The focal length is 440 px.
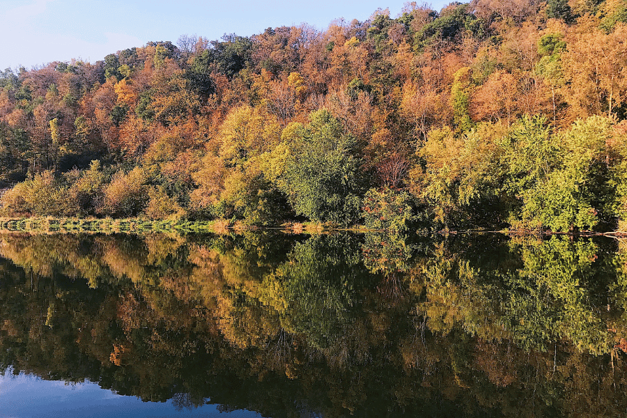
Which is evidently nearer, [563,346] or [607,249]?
[563,346]

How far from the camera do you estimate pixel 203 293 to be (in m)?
13.2

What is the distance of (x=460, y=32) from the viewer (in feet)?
227

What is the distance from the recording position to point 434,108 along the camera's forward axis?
50.0m

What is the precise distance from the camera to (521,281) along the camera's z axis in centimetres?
1399

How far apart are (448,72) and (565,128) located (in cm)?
2234

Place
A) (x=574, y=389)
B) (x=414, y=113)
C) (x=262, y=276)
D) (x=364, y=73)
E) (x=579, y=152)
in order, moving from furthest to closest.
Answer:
(x=364, y=73) → (x=414, y=113) → (x=579, y=152) → (x=262, y=276) → (x=574, y=389)

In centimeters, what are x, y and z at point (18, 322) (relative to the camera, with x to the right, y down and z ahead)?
(-706, 271, 1051)

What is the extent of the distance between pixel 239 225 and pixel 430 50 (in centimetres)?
4021

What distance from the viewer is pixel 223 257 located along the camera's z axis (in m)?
21.5

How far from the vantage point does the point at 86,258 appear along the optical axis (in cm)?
2250

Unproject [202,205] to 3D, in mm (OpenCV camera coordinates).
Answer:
(-11919, -411, 47125)

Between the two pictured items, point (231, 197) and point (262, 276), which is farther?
point (231, 197)

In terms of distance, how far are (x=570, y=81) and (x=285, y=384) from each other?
44.3m

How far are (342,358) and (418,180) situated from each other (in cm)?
3410

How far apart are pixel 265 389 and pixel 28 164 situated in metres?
78.2

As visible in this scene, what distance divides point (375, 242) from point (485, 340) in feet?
61.4

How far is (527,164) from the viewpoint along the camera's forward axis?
31.9 m

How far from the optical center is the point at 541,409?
588 cm

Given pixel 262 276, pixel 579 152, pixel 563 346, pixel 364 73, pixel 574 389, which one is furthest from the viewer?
pixel 364 73

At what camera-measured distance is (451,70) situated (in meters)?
57.3

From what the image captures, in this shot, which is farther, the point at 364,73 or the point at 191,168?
the point at 364,73

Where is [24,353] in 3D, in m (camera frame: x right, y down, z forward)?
(-5.66, 2.83, 8.59)
